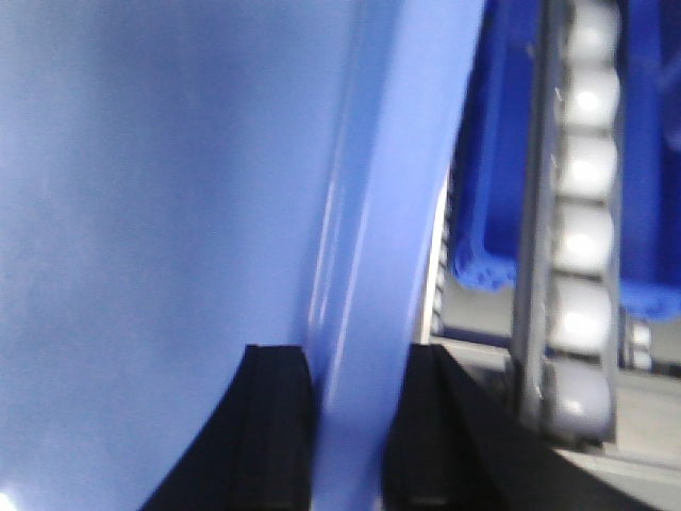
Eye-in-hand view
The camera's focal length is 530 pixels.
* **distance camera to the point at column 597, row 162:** 248 mm.
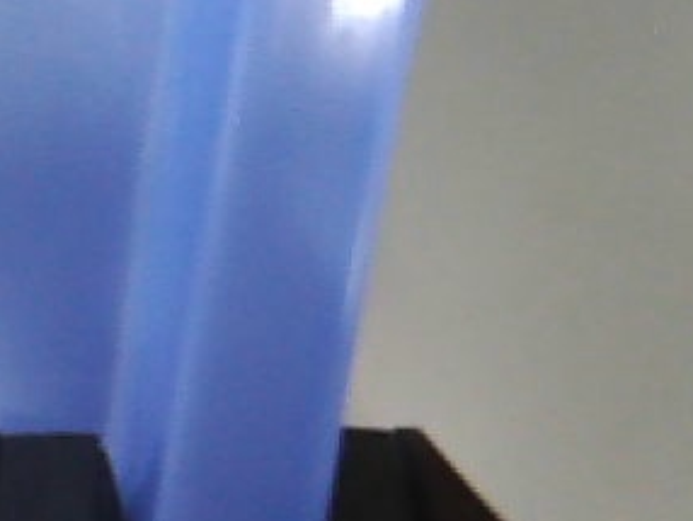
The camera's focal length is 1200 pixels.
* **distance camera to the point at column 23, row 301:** 134 mm.
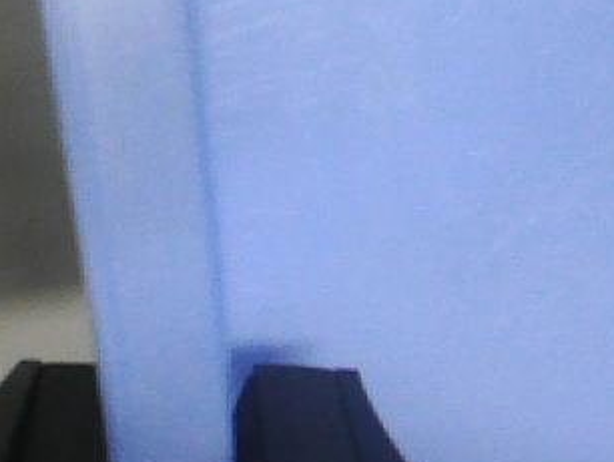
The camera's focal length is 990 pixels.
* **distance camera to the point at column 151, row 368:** 89 mm.
